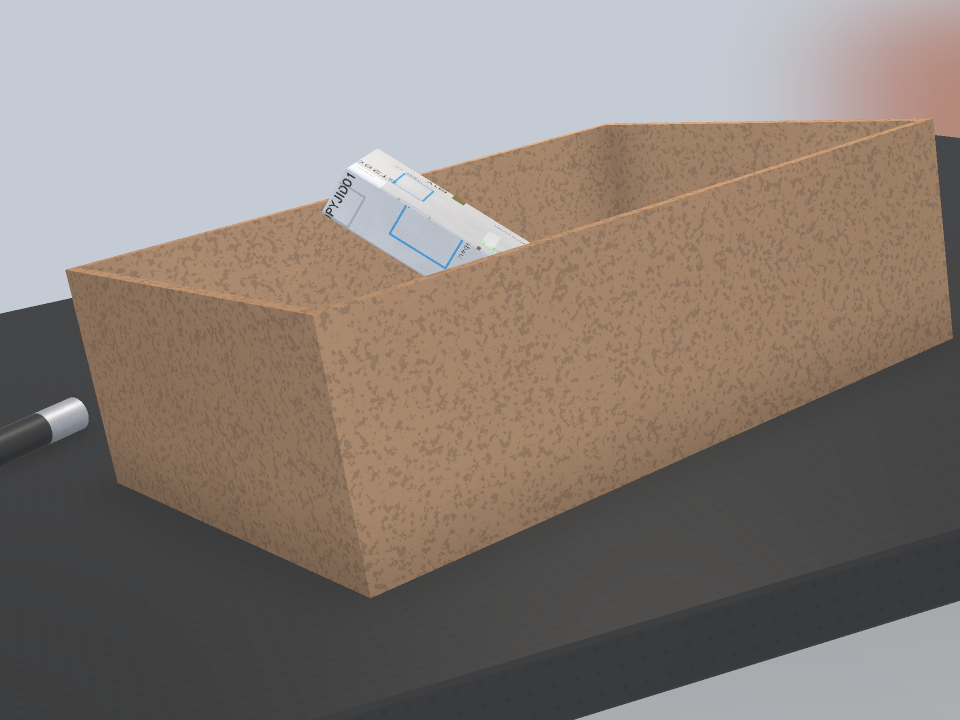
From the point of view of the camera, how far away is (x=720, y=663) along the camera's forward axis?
56.3cm

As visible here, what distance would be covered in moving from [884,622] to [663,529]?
99 mm

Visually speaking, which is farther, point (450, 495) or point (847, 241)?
point (847, 241)

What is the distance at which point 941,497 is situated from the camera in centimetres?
61.5

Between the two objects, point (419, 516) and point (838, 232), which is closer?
point (419, 516)

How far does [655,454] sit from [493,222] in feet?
0.566

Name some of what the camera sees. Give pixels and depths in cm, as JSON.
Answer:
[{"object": "battery", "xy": [41, 429], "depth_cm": 90.6}]

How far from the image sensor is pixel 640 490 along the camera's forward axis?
2.230ft

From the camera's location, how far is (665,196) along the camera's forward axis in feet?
3.159

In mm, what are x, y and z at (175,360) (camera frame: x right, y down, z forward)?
(-142, 0, 707)

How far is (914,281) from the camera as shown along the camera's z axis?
2.608 ft

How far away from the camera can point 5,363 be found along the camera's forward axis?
116.7cm

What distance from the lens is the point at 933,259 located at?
0.802 metres

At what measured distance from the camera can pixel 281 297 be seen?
2.829 ft

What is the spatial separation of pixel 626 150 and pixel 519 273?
0.362 meters

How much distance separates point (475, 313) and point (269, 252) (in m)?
0.257

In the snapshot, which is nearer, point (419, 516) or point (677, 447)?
point (419, 516)

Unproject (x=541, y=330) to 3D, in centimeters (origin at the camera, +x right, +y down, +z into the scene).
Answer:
(2.6, -1.3, 65.1)
